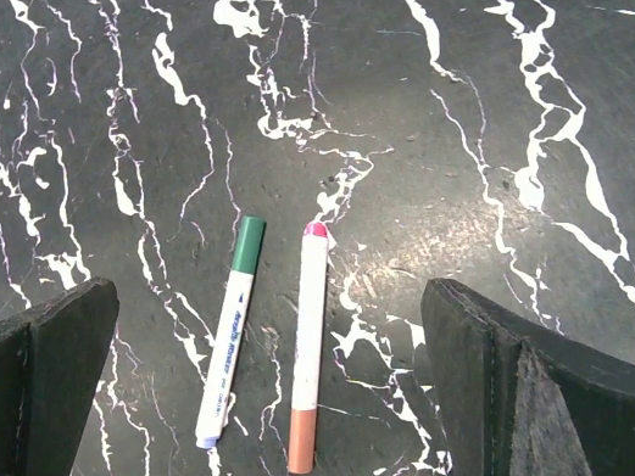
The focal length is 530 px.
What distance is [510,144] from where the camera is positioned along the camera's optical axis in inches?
10.21

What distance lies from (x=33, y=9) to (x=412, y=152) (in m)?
0.282

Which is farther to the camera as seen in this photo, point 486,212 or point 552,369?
point 486,212

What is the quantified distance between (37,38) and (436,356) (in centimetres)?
34.8

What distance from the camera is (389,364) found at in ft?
0.855

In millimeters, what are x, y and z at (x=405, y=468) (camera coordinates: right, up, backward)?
(41, -109, -253)

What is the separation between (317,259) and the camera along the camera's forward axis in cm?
26.9

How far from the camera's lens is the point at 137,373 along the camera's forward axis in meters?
0.295

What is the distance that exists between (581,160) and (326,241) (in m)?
0.127

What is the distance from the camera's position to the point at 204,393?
27.6cm

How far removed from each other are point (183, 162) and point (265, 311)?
0.100 m

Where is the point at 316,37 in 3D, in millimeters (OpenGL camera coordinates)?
(-1, 113, -293)

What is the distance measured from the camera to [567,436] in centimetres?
7.6

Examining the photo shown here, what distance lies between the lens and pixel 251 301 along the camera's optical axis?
283mm

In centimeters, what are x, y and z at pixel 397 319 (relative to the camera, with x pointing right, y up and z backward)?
(3.9, -4.0, -26.2)

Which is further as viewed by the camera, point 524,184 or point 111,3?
point 111,3

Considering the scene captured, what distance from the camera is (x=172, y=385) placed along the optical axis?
28.9 cm

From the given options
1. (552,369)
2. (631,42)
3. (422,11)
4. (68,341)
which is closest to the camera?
(552,369)

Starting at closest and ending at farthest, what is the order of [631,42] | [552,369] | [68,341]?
[552,369]
[68,341]
[631,42]

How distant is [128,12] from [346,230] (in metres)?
0.203

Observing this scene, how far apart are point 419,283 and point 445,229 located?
1.15 inches

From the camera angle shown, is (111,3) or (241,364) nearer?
(241,364)

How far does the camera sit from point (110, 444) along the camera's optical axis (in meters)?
0.294
